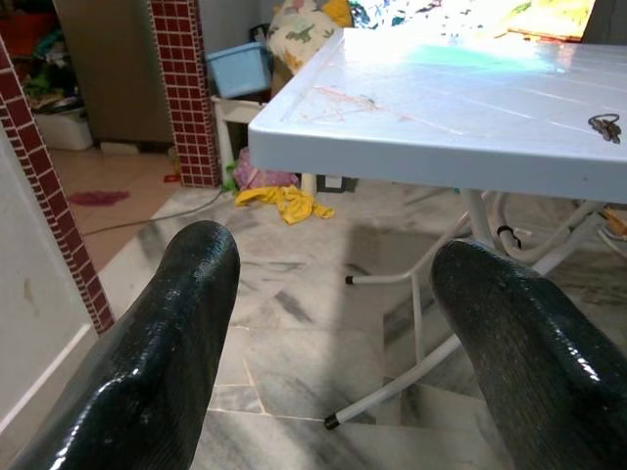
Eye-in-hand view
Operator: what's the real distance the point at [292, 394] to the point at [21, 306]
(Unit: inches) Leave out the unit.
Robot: 24.2
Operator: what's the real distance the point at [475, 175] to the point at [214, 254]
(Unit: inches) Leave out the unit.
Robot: 13.1
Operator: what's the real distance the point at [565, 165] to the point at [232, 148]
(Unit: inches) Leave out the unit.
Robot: 59.9
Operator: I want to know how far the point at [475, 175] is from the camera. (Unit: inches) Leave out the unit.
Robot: 14.5
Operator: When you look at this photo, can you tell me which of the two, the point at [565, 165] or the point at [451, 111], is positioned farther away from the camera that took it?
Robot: point at [451, 111]
